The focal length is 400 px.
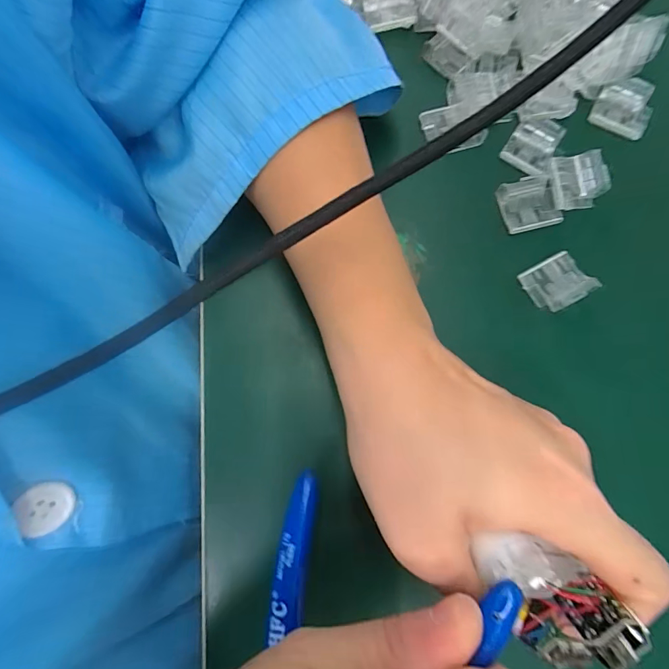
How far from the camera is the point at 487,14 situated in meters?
0.217

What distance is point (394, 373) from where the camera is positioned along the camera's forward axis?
138 millimetres

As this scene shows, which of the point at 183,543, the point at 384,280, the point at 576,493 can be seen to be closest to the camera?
the point at 576,493

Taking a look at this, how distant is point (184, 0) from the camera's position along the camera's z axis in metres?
0.140

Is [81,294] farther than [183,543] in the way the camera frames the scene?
No

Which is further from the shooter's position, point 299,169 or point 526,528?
point 299,169

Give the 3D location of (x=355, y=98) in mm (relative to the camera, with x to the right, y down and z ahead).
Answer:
(9, -97, 166)

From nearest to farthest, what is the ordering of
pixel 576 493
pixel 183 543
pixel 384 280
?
pixel 576 493
pixel 384 280
pixel 183 543

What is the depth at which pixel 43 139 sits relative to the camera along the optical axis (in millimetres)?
142

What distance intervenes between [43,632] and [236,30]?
234mm

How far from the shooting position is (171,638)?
0.194 m

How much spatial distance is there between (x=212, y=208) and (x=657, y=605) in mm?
209

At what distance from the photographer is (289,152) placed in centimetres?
15.6

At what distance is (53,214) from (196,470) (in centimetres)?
14.6

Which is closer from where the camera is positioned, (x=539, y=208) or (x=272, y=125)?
(x=272, y=125)

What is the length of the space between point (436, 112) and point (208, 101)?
127 millimetres

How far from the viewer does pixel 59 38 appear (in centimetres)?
12.5

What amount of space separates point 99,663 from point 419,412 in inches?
6.56

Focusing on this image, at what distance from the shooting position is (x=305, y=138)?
0.156 m

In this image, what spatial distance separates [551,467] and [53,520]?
6.76 inches

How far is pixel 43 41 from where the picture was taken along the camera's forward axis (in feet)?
0.404

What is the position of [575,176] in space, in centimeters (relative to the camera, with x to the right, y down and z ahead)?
(12.6, -8.3, 21.2)

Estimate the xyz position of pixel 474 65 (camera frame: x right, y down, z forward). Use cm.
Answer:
(7.8, -15.0, 22.7)
